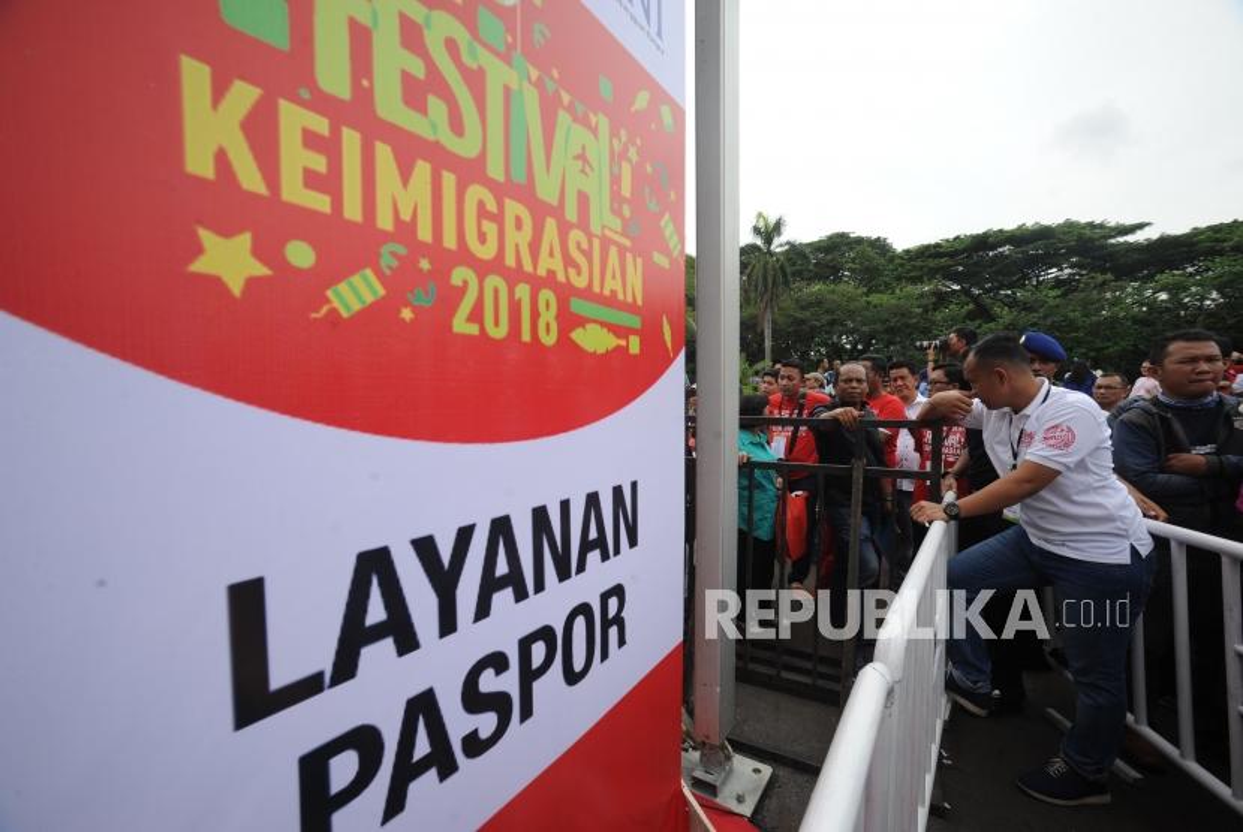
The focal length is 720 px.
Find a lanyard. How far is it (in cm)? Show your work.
Pixel: (1020, 430)
Opposite edges: (1010, 469), (1047, 382)
Size in the image = √((1047 − 1010)² + (469 − 382)²) = 95 px
Actual size ≈ 30.2 cm
Depth = focal length × actual size / size in the image = 720 × 30.2 / 95 = 228.9 cm
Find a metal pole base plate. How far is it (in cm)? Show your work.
Pixel: (728, 781)
Opposite edges: (682, 768), (763, 790)
Size in the image = √((763 − 682)² + (790 − 768)²) = 84 px
Actual size ≈ 24.4 cm
Depth = focal length × actual size / size in the image = 720 × 24.4 / 84 = 209.1 cm
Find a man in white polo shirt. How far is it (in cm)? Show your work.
Pixel: (1050, 549)
Opposite edges: (1014, 338), (1090, 801)
Size in the image = √((1090 − 1014)² + (801 − 338)²) = 469 px
Actual size ≈ 137.4 cm
Depth = focal length × actual size / size in the image = 720 × 137.4 / 469 = 210.9 cm
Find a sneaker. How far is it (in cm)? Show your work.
Pixel: (1062, 786)
Opposite edges: (1016, 780), (1108, 795)
Size in the image = √((1108 − 1016)² + (795 − 780)²) = 93 px
Actual size ≈ 27.9 cm
Depth = focal length × actual size / size in the image = 720 × 27.9 / 93 = 216.0 cm
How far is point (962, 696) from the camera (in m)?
2.586
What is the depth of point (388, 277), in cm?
96.6
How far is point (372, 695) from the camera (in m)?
0.966
